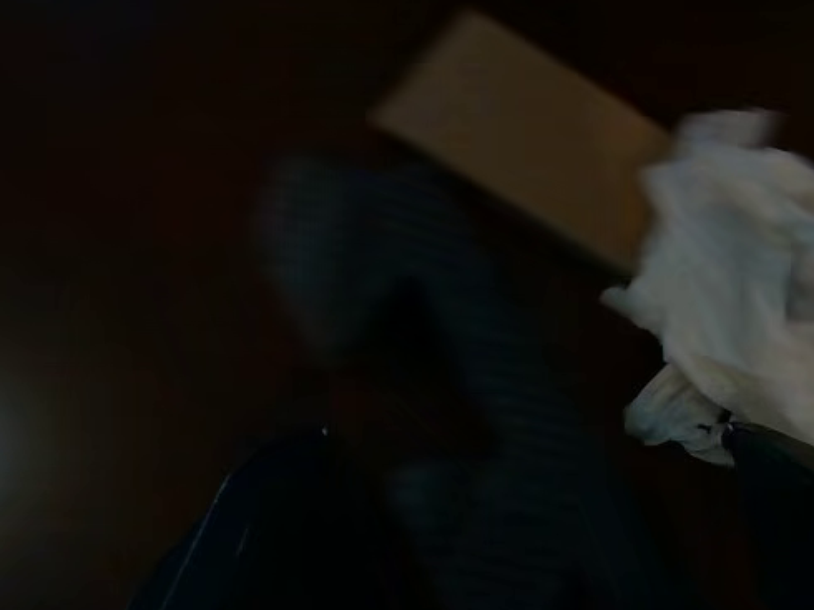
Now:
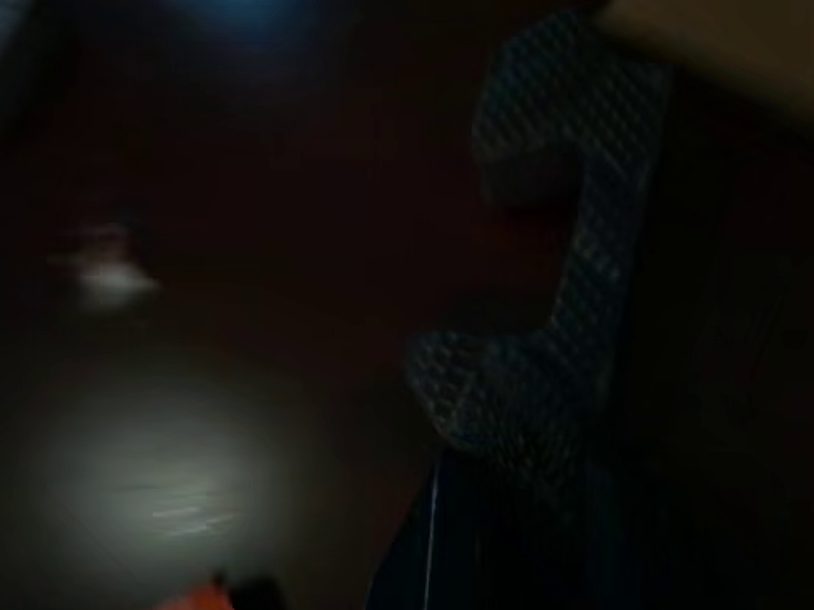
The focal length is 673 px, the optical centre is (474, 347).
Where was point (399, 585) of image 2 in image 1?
on the gripper
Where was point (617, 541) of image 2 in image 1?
on the gripper
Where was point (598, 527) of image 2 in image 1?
on the gripper
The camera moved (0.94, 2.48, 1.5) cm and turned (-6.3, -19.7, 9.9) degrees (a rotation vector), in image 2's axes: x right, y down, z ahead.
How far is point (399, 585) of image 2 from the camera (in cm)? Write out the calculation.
Same point in image 1: it moves with the camera, so can't triangulate
Estimated depth ≈ 7.5 cm
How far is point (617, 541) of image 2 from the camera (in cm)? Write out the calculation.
Same point in image 1: it moves with the camera, so can't triangulate
Estimated depth ≈ 7.8 cm
